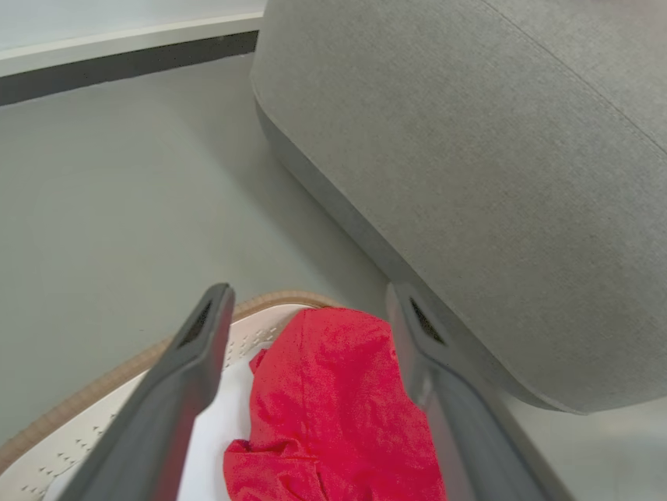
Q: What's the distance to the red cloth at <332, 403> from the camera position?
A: 282 mm
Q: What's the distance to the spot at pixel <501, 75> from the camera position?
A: 296 mm
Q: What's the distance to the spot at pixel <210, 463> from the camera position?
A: 298 mm
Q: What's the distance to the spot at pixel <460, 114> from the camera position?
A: 315 mm
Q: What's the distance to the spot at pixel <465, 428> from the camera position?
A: 70 mm
